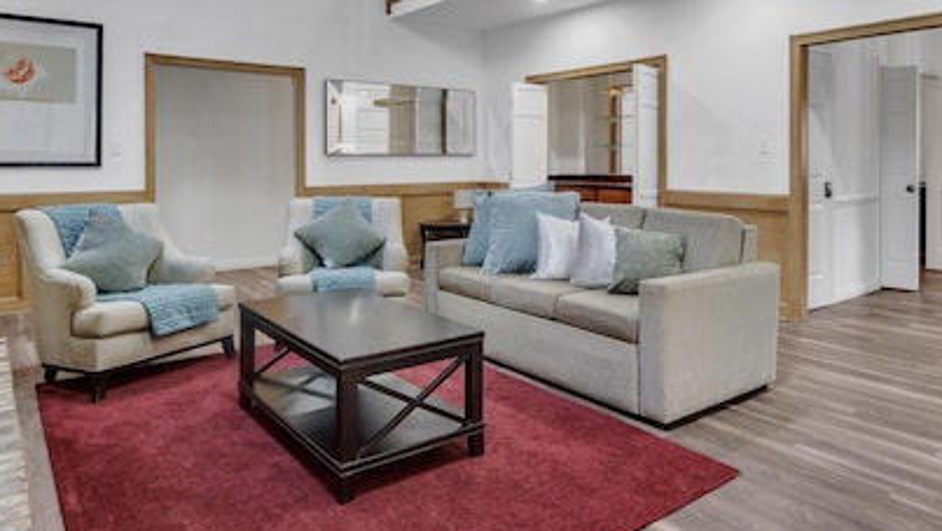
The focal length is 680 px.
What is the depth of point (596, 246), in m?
3.49
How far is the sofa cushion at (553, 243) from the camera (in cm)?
368.6
